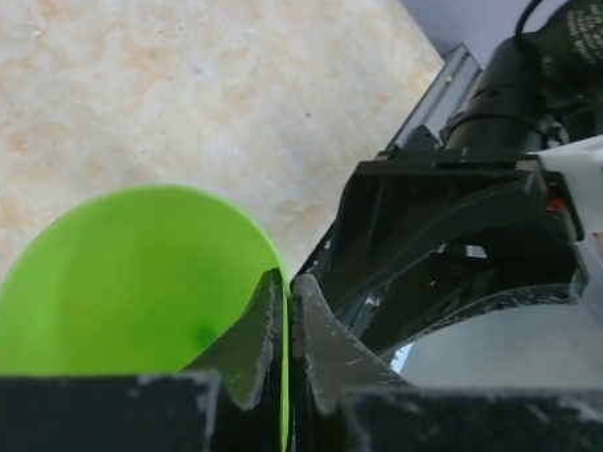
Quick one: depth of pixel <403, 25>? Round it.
66 centimetres.
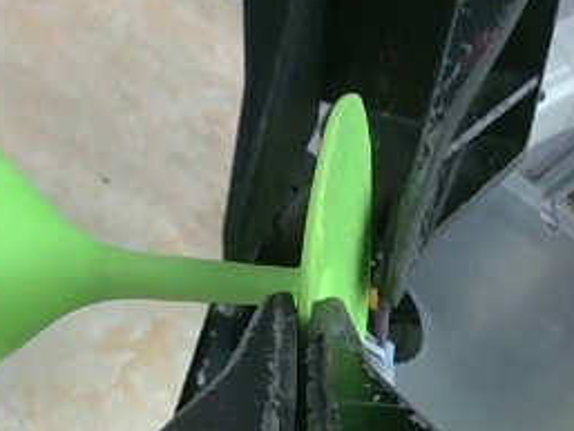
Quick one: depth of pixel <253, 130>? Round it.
20 centimetres.
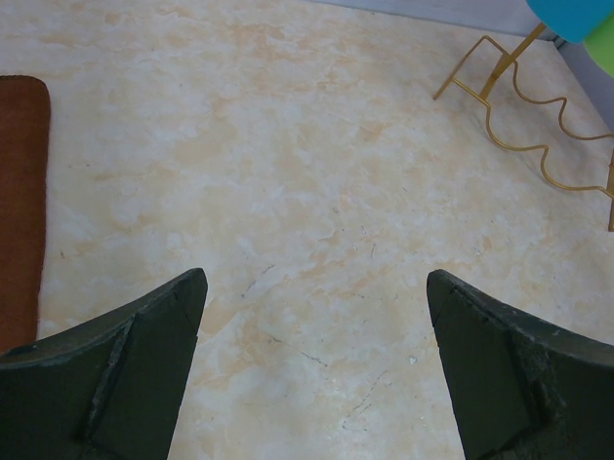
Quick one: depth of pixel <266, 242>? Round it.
38 centimetres.
